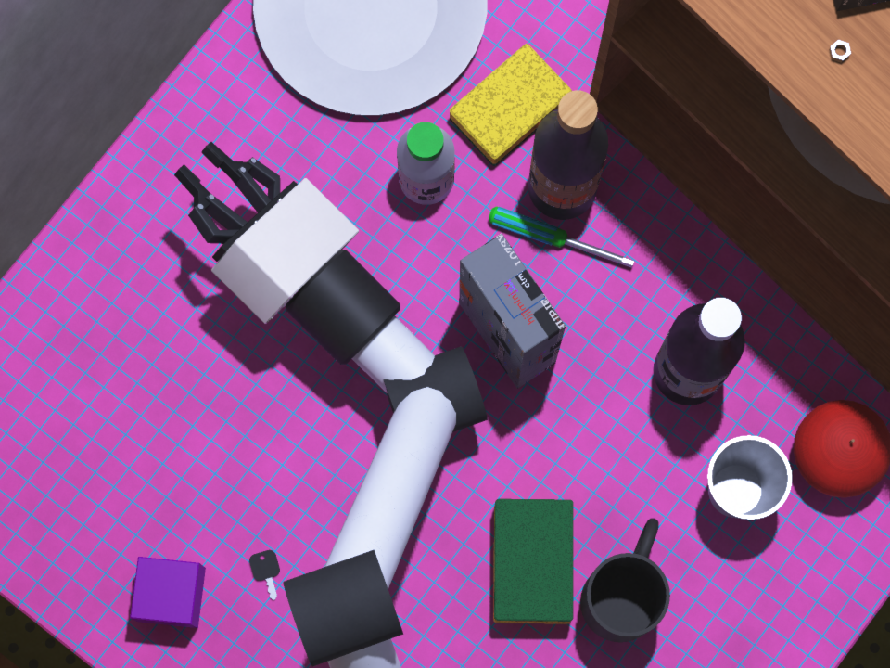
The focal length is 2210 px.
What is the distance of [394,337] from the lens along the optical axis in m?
1.786

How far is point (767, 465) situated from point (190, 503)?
0.484 meters

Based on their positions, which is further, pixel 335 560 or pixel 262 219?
pixel 262 219

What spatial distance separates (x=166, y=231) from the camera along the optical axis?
1.909 meters

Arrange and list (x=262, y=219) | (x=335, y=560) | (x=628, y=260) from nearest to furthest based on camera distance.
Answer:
(x=335, y=560) < (x=262, y=219) < (x=628, y=260)

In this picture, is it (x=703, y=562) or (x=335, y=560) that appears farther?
(x=703, y=562)

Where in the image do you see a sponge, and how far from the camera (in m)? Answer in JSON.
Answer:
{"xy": [509, 104], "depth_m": 1.902}

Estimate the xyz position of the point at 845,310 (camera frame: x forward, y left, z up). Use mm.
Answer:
(1885, -341, 20)

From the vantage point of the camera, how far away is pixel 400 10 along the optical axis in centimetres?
194.2

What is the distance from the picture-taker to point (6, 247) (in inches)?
90.51

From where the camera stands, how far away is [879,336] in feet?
6.171

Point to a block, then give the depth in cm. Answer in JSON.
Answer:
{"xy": [168, 592], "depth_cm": 179.9}

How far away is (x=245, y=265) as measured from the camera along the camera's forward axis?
1.761m

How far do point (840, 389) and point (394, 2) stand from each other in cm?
51.4

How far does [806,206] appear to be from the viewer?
1.710 metres

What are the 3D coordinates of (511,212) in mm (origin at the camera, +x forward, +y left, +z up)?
(1895, -57, 104)

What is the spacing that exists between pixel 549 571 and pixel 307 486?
0.219 m

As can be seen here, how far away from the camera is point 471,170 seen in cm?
191.8

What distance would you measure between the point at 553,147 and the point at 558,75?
0.201 m
